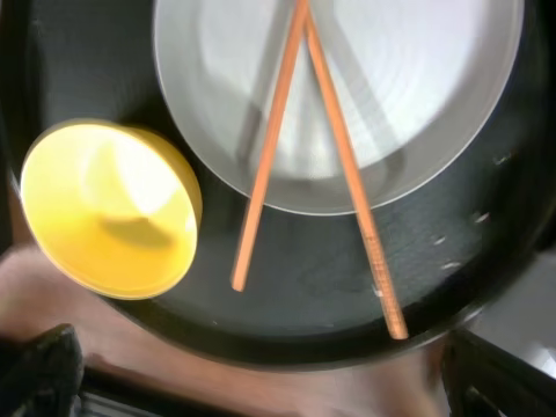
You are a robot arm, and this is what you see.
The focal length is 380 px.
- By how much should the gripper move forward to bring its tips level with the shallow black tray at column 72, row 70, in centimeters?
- approx. 19 cm
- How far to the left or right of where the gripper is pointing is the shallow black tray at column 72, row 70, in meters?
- left: 0.12 m
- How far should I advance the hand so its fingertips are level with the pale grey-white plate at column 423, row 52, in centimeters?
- approx. 15 cm
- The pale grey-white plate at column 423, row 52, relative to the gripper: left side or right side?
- right
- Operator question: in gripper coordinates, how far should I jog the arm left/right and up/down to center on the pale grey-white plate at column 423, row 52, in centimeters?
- right: 9 cm; up: 6 cm
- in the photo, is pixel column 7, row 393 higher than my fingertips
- no
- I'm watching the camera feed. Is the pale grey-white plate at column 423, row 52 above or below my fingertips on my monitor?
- above
